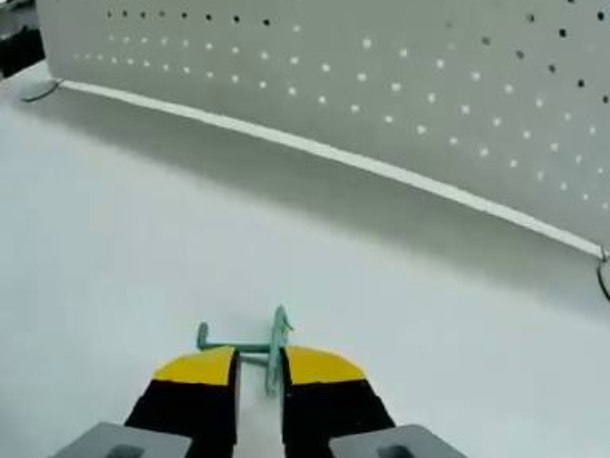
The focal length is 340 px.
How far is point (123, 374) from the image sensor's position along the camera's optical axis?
5.16 inches

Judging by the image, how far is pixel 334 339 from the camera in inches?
6.41

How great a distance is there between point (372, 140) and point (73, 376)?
0.248m

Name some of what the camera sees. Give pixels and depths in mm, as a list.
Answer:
- loose green hook (251, 349): 151 mm

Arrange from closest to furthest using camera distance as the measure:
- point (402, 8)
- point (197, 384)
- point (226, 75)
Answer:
point (197, 384)
point (402, 8)
point (226, 75)

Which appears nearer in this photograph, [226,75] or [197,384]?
[197,384]

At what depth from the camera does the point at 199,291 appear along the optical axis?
0.561 ft

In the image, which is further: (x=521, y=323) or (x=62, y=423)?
(x=521, y=323)

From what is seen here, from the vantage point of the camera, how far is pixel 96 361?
13.2 cm

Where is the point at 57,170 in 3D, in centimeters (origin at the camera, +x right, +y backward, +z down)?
(-20.4, -22.1, -4.4)

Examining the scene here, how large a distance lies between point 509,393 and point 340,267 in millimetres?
128

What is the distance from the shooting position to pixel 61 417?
0.107 m

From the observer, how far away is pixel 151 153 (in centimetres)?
25.0

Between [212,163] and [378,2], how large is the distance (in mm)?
170

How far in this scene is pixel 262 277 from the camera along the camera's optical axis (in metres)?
0.184

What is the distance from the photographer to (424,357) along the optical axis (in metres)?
0.160

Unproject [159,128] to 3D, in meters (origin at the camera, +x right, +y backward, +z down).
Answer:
(-0.133, -0.278, -0.092)

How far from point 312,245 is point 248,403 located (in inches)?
3.99
